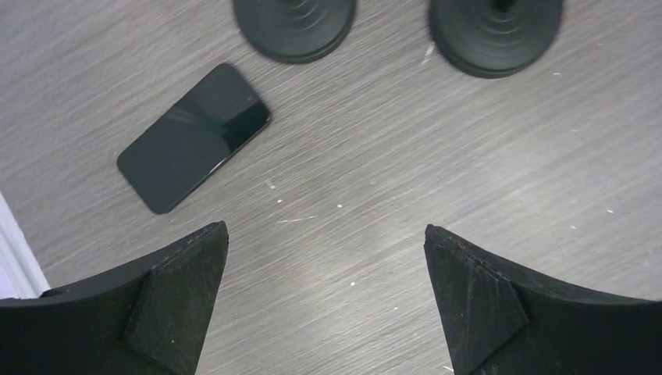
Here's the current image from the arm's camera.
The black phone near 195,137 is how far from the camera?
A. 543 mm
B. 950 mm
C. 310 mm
C.
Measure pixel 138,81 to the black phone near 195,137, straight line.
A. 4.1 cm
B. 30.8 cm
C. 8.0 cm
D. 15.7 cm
C.
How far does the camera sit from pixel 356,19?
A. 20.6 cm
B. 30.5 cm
B.
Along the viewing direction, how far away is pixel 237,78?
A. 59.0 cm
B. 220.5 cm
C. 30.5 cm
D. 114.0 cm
C.
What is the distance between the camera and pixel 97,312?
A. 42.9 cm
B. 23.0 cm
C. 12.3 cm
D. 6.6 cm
D.
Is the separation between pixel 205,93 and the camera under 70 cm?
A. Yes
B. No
A.
